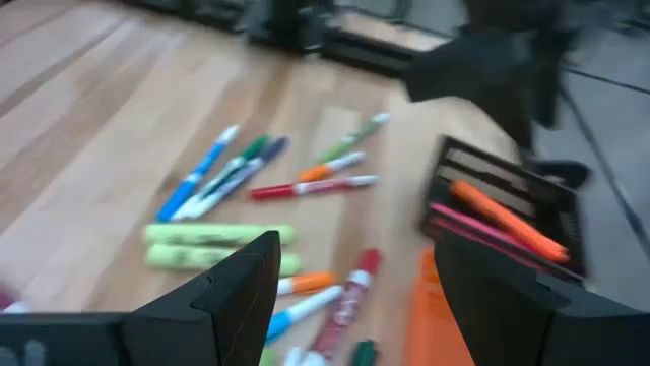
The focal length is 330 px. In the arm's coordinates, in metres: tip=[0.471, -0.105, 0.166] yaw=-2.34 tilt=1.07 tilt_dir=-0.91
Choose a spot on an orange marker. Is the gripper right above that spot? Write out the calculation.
Orange marker: at (554, 252)
Where the gripper would land: (282, 358)
Gap right in the picture ~ 0.239 m
Gap up in the picture ~ 0.091 m
Picture right, in the arm's axes = (cos(yaw), sin(yaw)) = (cos(-2.34), sin(-2.34)) = (-0.696, -0.718)
Picture up, in the arm's axes = (-sin(yaw), cos(yaw)) = (0.718, -0.696)
Move = gap right * picture right + gap up * picture up = 0.239 * (-0.696, -0.718) + 0.091 * (0.718, -0.696) = (-0.101, -0.235) m
New position = tip + move = (0.471, -0.105) + (-0.101, -0.235) = (0.370, -0.340) m
Distance to move = sqrt((-0.101)**2 + (-0.235)**2) = 0.256 m
Lined up (within 0.02 m)? 0.256 >= 0.02, so no
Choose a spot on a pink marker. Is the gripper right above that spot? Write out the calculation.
Pink marker: at (341, 318)
Where the gripper would land: (282, 358)
Gap right in the picture ~ 0.040 m
Gap up in the picture ~ 0.026 m
Picture right, in the arm's axes = (cos(yaw), sin(yaw)) = (cos(-2.34), sin(-2.34)) = (-0.696, -0.718)
Picture up, in the arm's axes = (-sin(yaw), cos(yaw)) = (0.718, -0.696)
Move = gap right * picture right + gap up * picture up = 0.040 * (-0.696, -0.718) + 0.026 * (0.718, -0.696) = (-0.009, -0.047) m
New position = tip + move = (0.471, -0.105) + (-0.009, -0.047) = (0.462, -0.152) m
Distance to move = sqrt((-0.009)**2 + (-0.047)**2) = 0.048 m
Lined up (within 0.02 m)? 0.048 >= 0.02, so no
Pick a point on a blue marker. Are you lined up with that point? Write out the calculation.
Blue marker: at (184, 191)
Where the gripper would land: (282, 358)
Gap right in the picture ~ -0.103 m
Gap up in the picture ~ 0.133 m
Picture right, in the arm's axes = (cos(yaw), sin(yaw)) = (cos(-2.34), sin(-2.34)) = (-0.696, -0.718)
Picture up, in the arm's axes = (-sin(yaw), cos(yaw)) = (0.718, -0.696)
Move = gap right * picture right + gap up * picture up = -0.103 * (-0.696, -0.718) + 0.133 * (0.718, -0.696) = (0.167, -0.019) m
New position = tip + move = (0.471, -0.105) + (0.167, -0.019) = (0.638, -0.124) m
Distance to move = sqrt(0.167**2 + (-0.019)**2) = 0.168 m
Lined up (within 0.02 m)? 0.168 >= 0.02, so no
